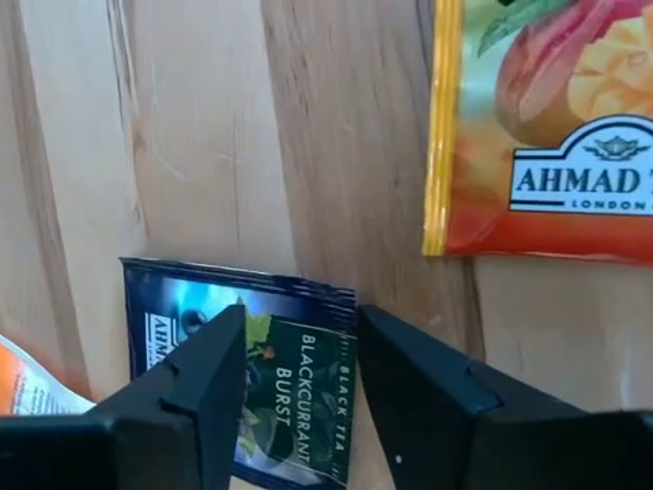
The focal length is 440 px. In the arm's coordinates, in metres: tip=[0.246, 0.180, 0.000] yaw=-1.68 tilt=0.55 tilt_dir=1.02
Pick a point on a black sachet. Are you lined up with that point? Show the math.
Black sachet: at (256, 368)
Where the gripper would land: (316, 316)
Gap right in the image ≈ -0.017 m
Gap up in the image ≈ -0.017 m
Image right, in the arm's axes = (cos(yaw), sin(yaw)) = (cos(-1.68), sin(-1.68)) = (-0.109, -0.994)
Image up, in the arm's axes = (-sin(yaw), cos(yaw)) = (0.994, -0.109)
Move = gap right × image right + gap up × image up = -0.017 × (-0.109, -0.994) + (-0.017) × (0.994, -0.109) = (-0.015, 0.019) m
Goal = tip + move = (0.246, 0.180) + (-0.015, 0.019) = (0.231, 0.199) m
Distance to move = √((-0.015)² + 0.019²) = 0.024 m
Lined up (within 0.02 m)? 0.024 ≥ 0.02, so no
